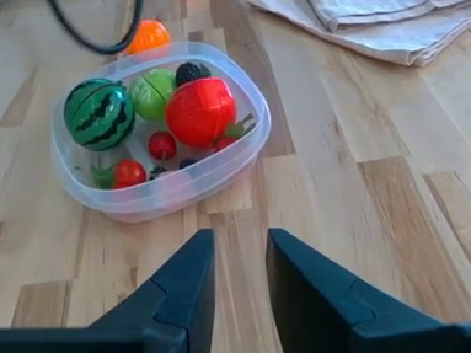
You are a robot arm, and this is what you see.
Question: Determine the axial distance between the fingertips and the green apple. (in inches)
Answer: The green apple: 9.3 inches.

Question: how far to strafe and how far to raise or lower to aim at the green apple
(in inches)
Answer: Move 2.3 inches left and 0.4 inches up to align with the green apple.

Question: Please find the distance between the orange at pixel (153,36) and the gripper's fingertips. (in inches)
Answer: Close to 14.9 inches.

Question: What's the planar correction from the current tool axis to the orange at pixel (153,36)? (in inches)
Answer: The sideways and vertical offset from the gripper's axis to the orange at pixel (153,36) is 2.9 inches left and 1.9 inches up.

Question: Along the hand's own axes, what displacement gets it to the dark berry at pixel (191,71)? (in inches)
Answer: The dark berry at pixel (191,71) is 1.0 inches left, 0.9 inches up and 9.8 inches forward.

